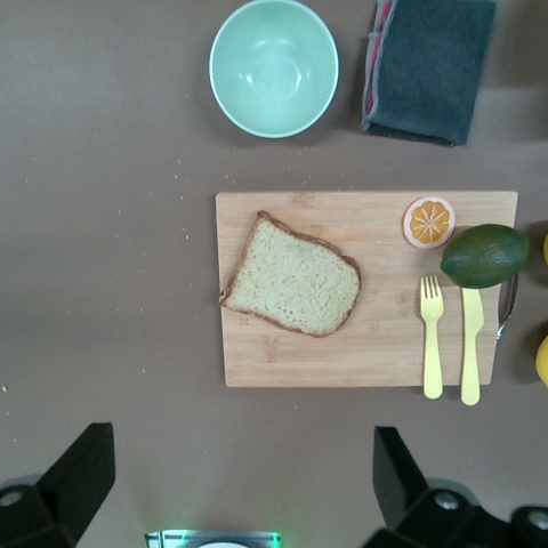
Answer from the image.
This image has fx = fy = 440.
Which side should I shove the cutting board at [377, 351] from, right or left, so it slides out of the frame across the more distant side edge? right
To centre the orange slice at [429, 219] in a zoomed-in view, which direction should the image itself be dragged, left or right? left
